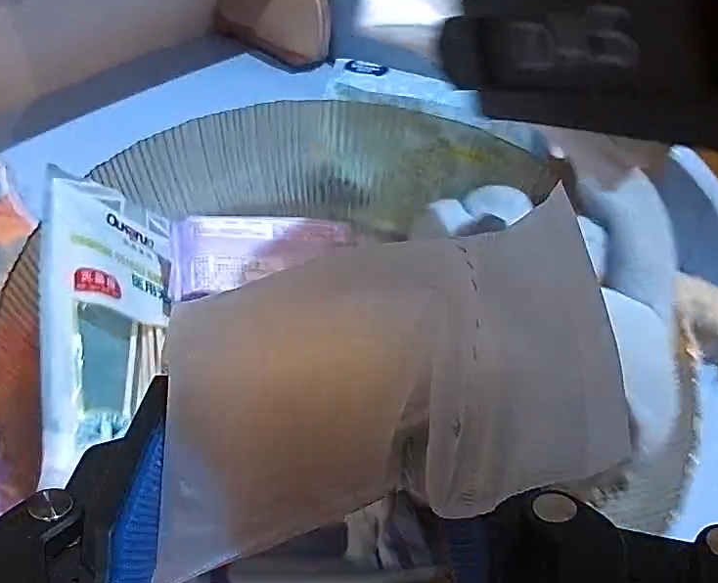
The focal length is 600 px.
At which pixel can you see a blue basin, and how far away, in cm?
(716, 210), 32.9 cm

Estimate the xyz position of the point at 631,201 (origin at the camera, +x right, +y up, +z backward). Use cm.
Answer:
(11.5, 3.5, -23.3)

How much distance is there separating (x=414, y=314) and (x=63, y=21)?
424mm

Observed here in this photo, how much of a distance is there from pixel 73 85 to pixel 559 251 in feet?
1.462

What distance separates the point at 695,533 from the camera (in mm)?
251

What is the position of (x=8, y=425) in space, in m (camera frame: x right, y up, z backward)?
(-0.115, -0.047, -0.173)

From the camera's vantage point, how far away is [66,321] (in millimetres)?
197

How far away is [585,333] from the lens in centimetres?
11.6

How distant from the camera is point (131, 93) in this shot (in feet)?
1.457

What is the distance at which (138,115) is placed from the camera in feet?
1.383

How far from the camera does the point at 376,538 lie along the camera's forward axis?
0.192 metres

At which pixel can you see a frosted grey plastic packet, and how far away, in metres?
(391,365), 0.105 metres

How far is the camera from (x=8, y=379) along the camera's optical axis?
0.601 ft

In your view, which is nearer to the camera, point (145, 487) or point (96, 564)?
point (96, 564)

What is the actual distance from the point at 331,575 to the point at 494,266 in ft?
0.393

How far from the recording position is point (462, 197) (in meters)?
0.327

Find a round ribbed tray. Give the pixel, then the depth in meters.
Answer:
(304, 143), 0.326 meters

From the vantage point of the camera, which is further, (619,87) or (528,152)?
(528,152)

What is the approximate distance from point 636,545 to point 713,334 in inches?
10.53

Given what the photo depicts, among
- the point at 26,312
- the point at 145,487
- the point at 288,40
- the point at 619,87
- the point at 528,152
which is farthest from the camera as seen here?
the point at 288,40
